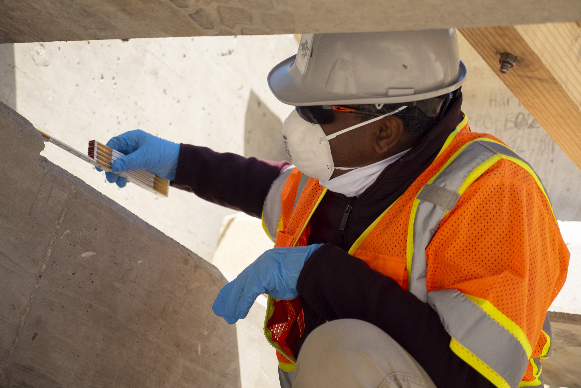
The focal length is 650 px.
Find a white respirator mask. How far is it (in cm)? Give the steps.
Pixel: (315, 145)
Endpoints: (284, 149), (407, 106)
Apparent span = √((407 − 284)² + (149 − 106)²) = 130 px
True span ≈ 18.4 cm
Depth = focal length × true span ÷ apparent span = 650 × 18.4 ÷ 130 = 92.0 cm
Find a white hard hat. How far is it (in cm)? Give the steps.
Pixel: (369, 68)
Endpoints: (268, 77), (461, 61)
Apparent span = √((461 − 268)² + (77 − 61)²) = 194 px
True span ≈ 26.0 cm
Depth = focal length × true span ÷ apparent span = 650 × 26.0 ÷ 194 = 87.1 cm
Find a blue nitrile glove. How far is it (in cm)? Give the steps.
Pixel: (263, 281)
Endpoints: (215, 313), (321, 244)
Apparent span = √((321 − 215)² + (313 − 244)²) = 126 px
True span ≈ 17.5 cm
Depth = focal length × true span ÷ apparent span = 650 × 17.5 ÷ 126 = 90.3 cm
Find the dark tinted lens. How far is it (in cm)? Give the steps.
Pixel: (315, 114)
Endpoints: (296, 110), (334, 118)
Apparent span = √((334 − 296)² + (118 − 110)²) = 39 px
True span ≈ 5.3 cm
Depth = focal length × true span ÷ apparent span = 650 × 5.3 ÷ 39 = 88.3 cm
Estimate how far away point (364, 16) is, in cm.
63.3
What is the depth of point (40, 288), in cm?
84.2
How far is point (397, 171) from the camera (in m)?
0.90
